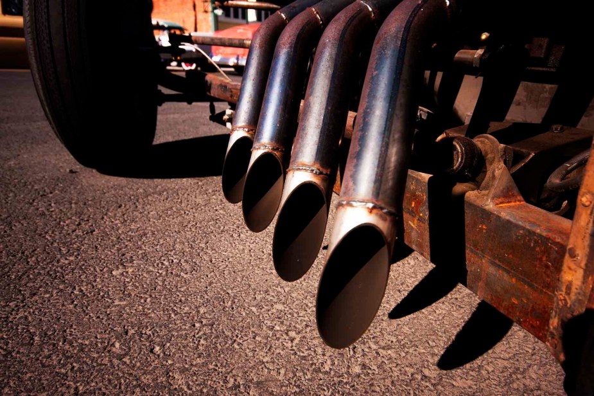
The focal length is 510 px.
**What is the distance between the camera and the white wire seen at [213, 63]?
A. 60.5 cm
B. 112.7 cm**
B. 112.7 cm

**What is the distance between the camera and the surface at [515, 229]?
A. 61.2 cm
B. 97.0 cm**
A. 61.2 cm

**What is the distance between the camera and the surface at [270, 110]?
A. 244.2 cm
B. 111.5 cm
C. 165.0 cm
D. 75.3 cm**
D. 75.3 cm

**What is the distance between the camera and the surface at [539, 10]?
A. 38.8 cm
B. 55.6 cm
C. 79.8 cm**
C. 79.8 cm

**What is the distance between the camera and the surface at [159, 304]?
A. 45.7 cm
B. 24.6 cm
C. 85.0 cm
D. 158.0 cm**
C. 85.0 cm

